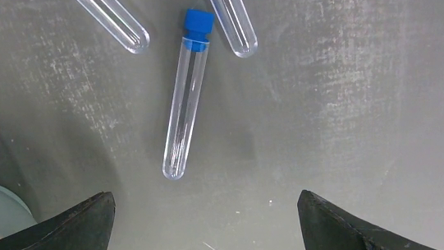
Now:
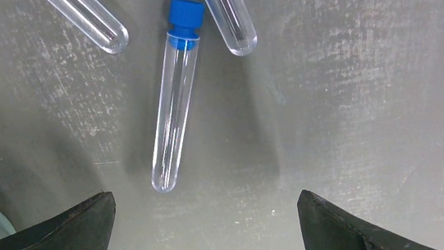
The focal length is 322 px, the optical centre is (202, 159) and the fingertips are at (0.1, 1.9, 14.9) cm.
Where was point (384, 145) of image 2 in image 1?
[367, 140]
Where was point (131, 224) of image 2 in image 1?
[141, 213]
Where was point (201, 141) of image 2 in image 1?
[207, 134]
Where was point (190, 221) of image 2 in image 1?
[195, 210]
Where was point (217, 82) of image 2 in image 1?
[223, 81]
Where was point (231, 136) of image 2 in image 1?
[233, 130]
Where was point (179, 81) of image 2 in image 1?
[190, 80]
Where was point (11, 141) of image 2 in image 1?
[39, 131]
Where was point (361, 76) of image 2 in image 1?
[345, 78]
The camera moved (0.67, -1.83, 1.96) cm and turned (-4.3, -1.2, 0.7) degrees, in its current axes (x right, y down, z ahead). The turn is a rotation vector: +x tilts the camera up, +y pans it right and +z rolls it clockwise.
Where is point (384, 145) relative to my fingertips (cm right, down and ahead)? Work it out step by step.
In image 1: (367, 140)
Lens distortion: small
Without the rotation = (367, 140) rotated by (4.3, 1.2, -0.7) degrees = (377, 113)
Disparity in y = 113 - 145 = -32 px
Pixels from centre = 113 - 159 = -46 px
Depth = (focal length * move down - pixels from centre * move ahead) / disparity = (322 * (-1.83) - (-46) * 1.96) / (-32) = (-589.26 - (-90.16)) / (-32) = -499.1 / (-32) = 15.6 cm
Right of the camera = (x - centre x) * depth / focal length = (384 - 202) * 15.6 / 322 = 8.8 cm
Down from the camera = (y - centre y) * depth / focal length = (145 - 159) * 15.6 / 322 = -0.7 cm
Offset = (right, down, depth) - fingertips = (8.8, -0.7, 15.6) - (0.1, 1.9, 14.9) = (8.7, -2.6, 0.7) cm
Between the fingers? no
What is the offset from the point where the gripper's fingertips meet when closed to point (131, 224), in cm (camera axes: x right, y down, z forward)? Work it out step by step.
In image 1: (141, 213)
Lens distortion: small
Without the rotation = (141, 213) rotated by (4.3, 1.2, -0.7) degrees = (149, 189)
Disparity in y = 189 - 224 = -35 px
Pixels from centre = 189 - 159 = 30 px
Depth = (focal length * move down - pixels from centre * move ahead) / disparity = (322 * (-1.83) - 30 * 1.96) / (-35) = (-589.26 - 58.8) / (-35) = -648.06 / (-35) = 18.5 cm
Right of the camera = (x - centre x) * depth / focal length = (131 - 202) * 18.5 / 322 = -4.1 cm
Down from the camera = (y - centre y) * depth / focal length = (224 - 159) * 18.5 / 322 = 3.7 cm
Offset = (right, down, depth) - fingertips = (-4.1, 3.7, 18.5) - (0.1, 1.9, 14.9) = (-4.2, 1.8, 3.6) cm
Between the fingers? no
